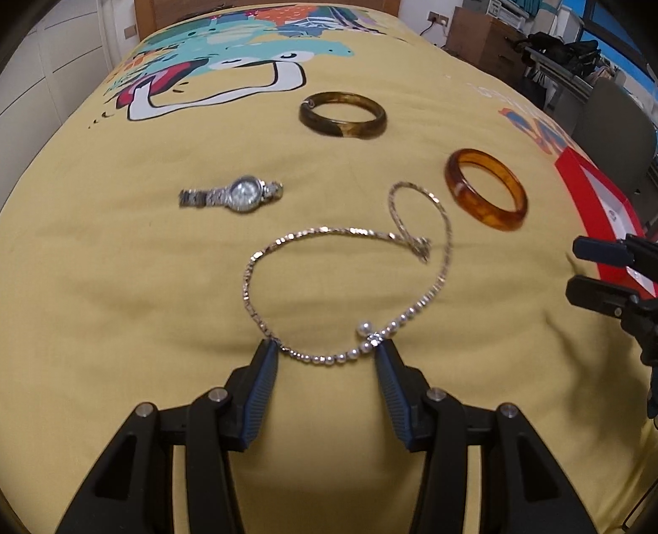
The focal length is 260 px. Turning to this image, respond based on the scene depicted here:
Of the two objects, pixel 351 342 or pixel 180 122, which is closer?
pixel 351 342

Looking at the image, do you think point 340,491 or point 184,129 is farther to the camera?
point 184,129

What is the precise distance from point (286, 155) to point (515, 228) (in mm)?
174

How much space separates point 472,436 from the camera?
6.1 centimetres

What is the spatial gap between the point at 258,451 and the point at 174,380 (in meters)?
0.050

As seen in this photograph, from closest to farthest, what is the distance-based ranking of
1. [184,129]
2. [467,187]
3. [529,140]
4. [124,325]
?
1. [124,325]
2. [467,187]
3. [184,129]
4. [529,140]

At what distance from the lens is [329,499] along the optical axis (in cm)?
7.7

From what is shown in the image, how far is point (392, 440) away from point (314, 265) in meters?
0.092

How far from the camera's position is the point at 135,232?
0.131 metres

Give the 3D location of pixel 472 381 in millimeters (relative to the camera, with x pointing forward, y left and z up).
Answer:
(104, -71, -56)

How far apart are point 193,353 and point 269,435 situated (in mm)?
51

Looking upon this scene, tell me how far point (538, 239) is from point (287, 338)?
0.636ft

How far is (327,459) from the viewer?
87mm

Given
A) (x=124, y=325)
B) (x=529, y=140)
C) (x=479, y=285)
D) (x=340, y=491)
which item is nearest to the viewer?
(x=340, y=491)

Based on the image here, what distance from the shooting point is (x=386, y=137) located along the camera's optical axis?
0.187m

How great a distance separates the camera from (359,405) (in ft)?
0.325

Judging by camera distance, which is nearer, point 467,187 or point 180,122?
point 467,187

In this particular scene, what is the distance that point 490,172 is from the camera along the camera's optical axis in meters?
0.181

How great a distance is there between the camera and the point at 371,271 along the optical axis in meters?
0.129

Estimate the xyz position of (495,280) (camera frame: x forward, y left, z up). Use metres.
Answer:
(0.131, -0.099, -0.007)

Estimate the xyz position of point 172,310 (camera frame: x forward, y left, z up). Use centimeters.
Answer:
(11.1, 7.8, -2.1)

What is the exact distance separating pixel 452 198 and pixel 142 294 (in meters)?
0.201

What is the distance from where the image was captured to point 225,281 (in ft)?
0.398
